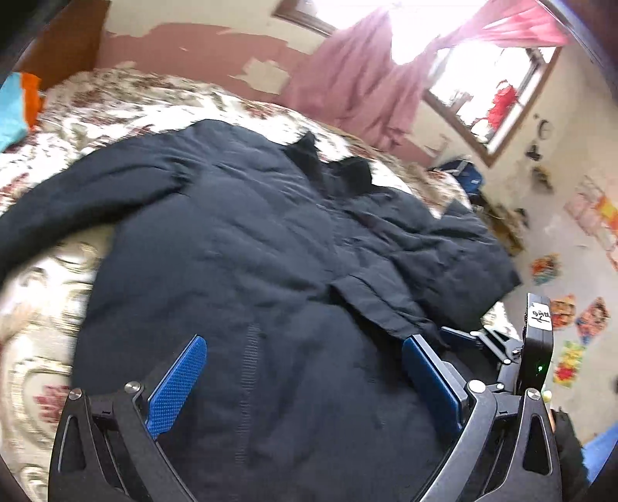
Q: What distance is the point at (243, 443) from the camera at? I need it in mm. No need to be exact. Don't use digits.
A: one hundred three millimetres
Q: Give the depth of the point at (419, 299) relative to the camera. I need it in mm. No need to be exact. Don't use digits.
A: two hundred ninety-three millimetres
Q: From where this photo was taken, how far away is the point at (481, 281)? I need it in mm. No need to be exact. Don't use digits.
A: two hundred seventy-six millimetres
